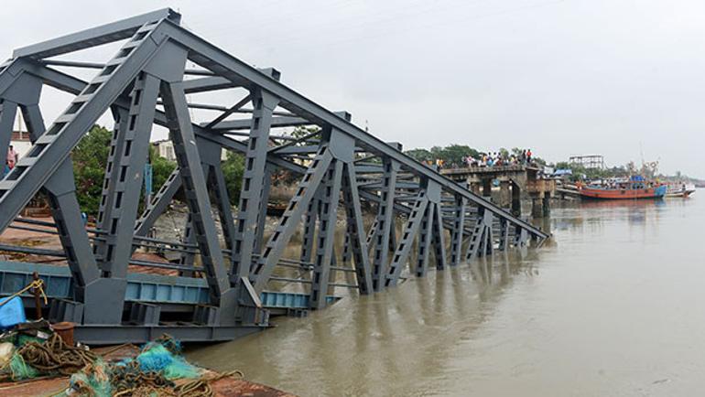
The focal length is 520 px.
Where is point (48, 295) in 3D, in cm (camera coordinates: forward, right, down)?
(738, -428, 136)

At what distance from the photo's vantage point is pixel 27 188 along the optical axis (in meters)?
5.79

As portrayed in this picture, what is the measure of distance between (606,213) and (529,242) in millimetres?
31009

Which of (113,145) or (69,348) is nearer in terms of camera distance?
(69,348)

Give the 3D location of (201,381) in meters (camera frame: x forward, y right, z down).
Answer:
(4.91, -1.41, 1.72)

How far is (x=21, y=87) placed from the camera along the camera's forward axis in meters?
9.05

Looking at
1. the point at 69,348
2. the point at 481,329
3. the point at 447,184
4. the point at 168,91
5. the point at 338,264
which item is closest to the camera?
the point at 69,348

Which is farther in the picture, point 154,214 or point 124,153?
point 154,214

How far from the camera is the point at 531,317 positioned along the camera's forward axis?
11359 millimetres

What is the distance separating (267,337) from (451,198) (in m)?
13.4

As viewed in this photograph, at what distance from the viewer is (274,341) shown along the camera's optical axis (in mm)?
9391

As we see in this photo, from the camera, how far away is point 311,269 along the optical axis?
40.3 feet

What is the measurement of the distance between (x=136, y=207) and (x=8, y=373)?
2.82m

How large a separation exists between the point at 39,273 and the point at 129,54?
332 cm

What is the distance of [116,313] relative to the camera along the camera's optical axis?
700 cm

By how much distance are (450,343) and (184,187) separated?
17.7 feet

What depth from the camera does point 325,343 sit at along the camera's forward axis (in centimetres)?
954

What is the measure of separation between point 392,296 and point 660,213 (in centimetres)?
4798

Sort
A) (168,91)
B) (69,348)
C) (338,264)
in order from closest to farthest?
(69,348), (168,91), (338,264)

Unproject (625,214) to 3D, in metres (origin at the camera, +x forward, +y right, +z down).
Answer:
(51.06, 26.70, 1.57)

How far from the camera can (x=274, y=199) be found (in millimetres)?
46125

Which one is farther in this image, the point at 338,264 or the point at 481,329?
the point at 338,264

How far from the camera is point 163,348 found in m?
5.71
